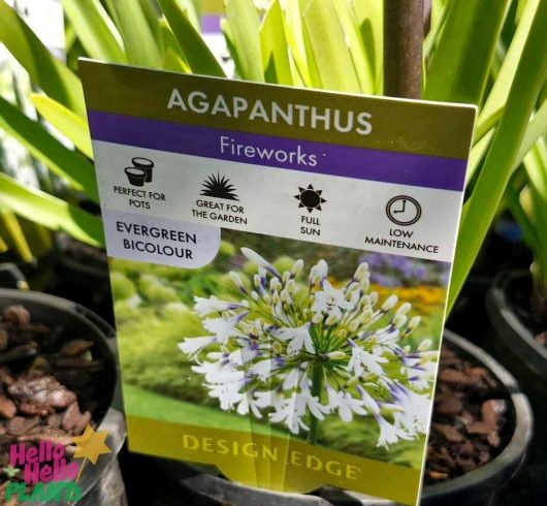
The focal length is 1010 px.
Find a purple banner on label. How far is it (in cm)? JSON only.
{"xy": [280, 151], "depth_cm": 25.9}
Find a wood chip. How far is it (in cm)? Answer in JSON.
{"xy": [75, 347], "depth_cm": 39.2}
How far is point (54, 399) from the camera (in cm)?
36.7
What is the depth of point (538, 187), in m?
0.39
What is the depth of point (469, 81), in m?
0.29
